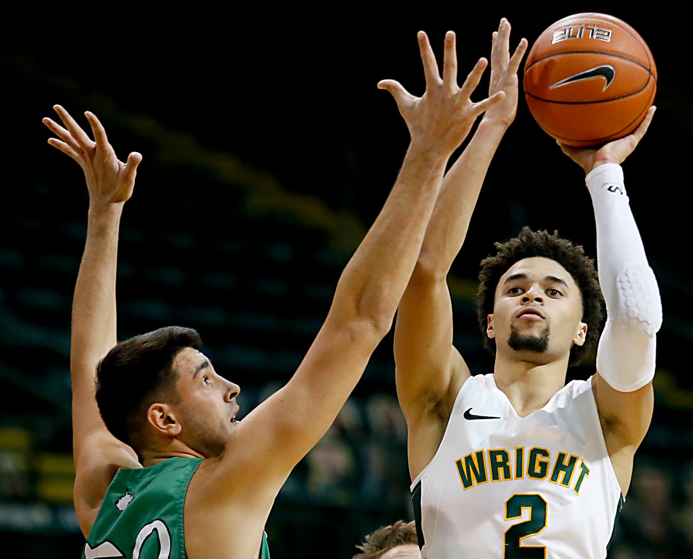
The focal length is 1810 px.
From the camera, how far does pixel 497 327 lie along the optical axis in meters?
6.32

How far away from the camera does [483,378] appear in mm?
6340

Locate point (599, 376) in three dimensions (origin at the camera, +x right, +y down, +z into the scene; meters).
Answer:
(0.82, 0.32, 5.87)

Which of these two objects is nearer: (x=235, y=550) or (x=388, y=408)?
(x=235, y=550)

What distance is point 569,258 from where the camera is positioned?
265 inches

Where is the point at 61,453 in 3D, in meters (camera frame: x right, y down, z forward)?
(-2.31, 1.41, 14.63)

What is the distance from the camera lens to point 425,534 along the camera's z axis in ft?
19.0

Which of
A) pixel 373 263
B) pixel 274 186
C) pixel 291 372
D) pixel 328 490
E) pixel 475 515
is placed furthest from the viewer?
pixel 274 186

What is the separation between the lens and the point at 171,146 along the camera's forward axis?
24594 millimetres

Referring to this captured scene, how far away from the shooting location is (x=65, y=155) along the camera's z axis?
2112 centimetres

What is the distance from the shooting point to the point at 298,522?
14398 millimetres

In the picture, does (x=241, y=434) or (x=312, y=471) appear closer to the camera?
(x=241, y=434)

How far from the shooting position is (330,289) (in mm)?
20719

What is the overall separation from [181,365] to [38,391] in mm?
9863

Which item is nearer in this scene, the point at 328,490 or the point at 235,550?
the point at 235,550

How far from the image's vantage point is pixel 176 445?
5.71 m

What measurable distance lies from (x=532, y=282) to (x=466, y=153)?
58cm

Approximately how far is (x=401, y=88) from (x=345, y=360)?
731 mm

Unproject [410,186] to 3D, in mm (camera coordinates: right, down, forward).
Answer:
(165, -237, 4633)

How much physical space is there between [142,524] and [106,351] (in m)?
1.80

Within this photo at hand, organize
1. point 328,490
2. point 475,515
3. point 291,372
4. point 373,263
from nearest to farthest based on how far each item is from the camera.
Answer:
point 373,263, point 475,515, point 328,490, point 291,372

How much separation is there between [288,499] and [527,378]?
335 inches

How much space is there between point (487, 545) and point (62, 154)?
16.8 metres
